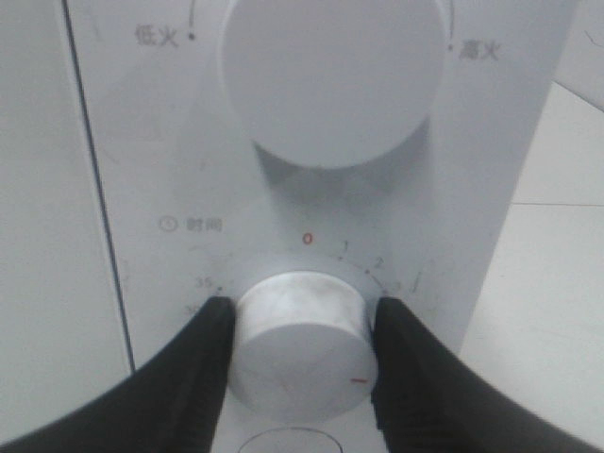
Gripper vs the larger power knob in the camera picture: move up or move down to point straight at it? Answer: Up.
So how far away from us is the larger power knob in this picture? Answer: 3 in.
